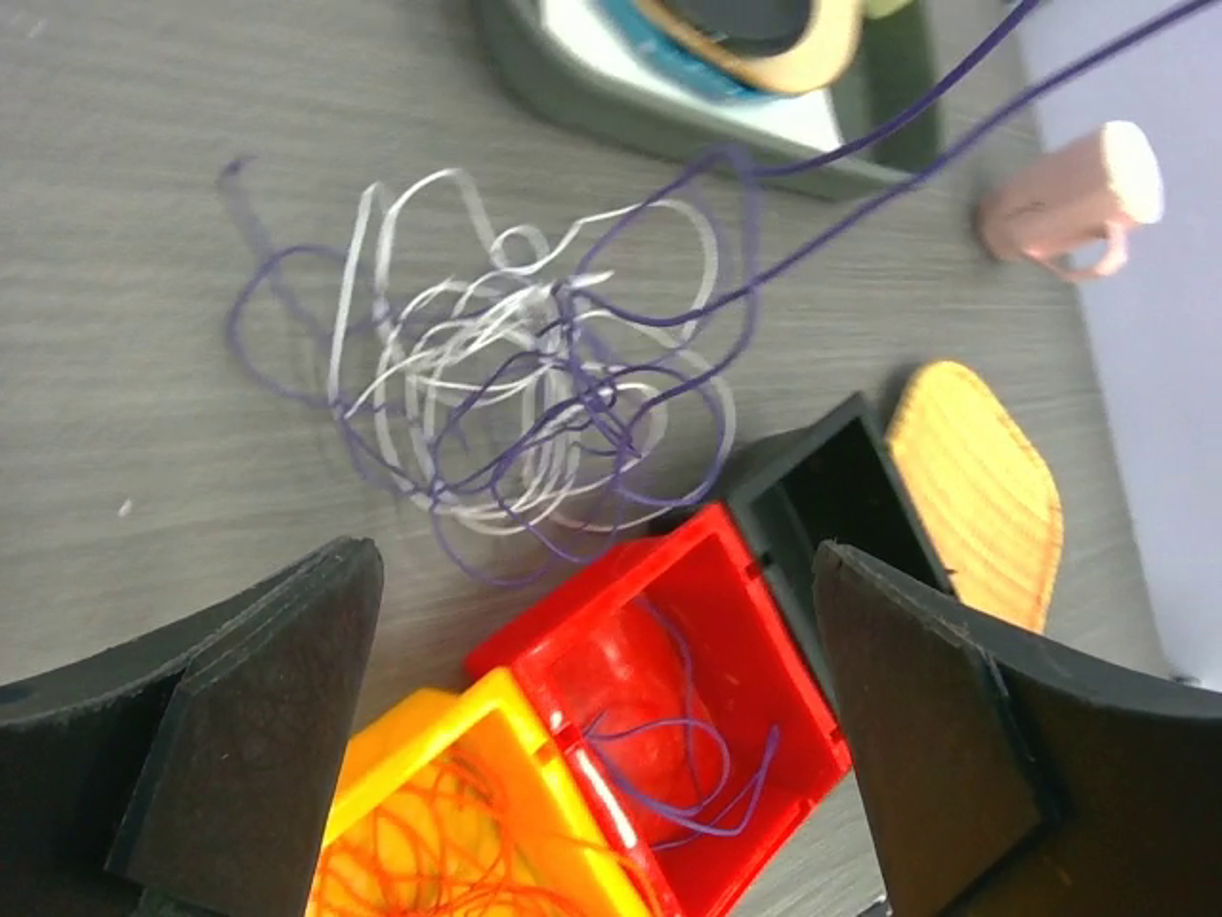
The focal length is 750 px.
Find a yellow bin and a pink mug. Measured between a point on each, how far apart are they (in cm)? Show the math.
Yellow bin: at (489, 725), depth ≈ 26.8 cm
Pink mug: at (1093, 190), depth ≈ 55.8 cm
Difference in the image plane ≈ 50.4 cm
Depth difference = 55.8 − 26.8 = 29.0 cm
Straight-line distance = √(difference in the image plane² + depth difference²) = √(50.4² + 29.0²) = 58.1 cm
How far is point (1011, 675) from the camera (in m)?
0.081
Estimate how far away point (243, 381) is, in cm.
30.2
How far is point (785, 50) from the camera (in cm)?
42.5
